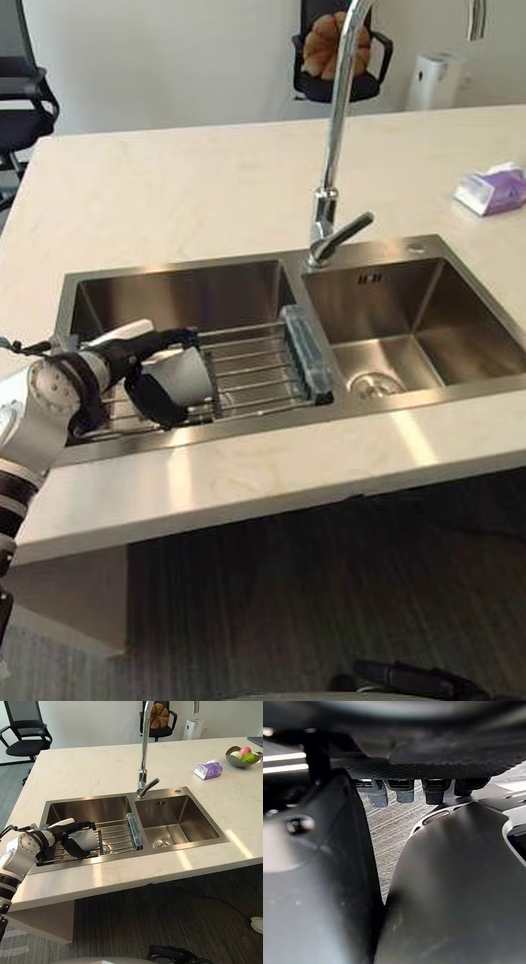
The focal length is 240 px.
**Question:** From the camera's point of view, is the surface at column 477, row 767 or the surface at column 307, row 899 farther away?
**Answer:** surface at column 477, row 767

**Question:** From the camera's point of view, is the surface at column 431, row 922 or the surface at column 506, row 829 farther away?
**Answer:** surface at column 506, row 829

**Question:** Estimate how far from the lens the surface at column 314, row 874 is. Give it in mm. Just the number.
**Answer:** 49

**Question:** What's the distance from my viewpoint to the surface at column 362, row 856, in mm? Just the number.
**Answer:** 61

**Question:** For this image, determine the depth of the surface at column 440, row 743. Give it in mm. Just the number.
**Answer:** 52

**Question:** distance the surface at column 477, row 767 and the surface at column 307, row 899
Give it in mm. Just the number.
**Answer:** 68

